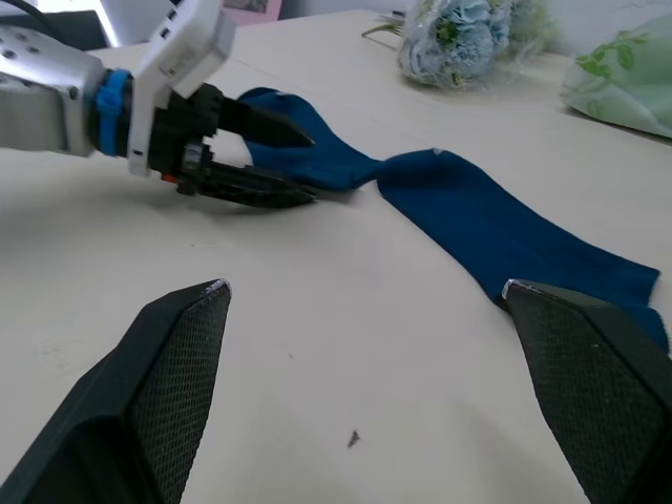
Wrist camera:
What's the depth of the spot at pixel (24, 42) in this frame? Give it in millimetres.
216 millimetres.

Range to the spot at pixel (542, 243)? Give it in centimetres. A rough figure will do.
It's about 25 centimetres away.

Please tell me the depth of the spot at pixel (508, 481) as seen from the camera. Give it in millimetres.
It's 132 millimetres away.

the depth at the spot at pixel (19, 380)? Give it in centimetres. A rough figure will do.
Close to 17 centimetres.

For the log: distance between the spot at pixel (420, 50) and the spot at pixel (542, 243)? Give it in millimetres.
approx 292 millimetres

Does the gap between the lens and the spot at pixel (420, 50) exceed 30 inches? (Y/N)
N

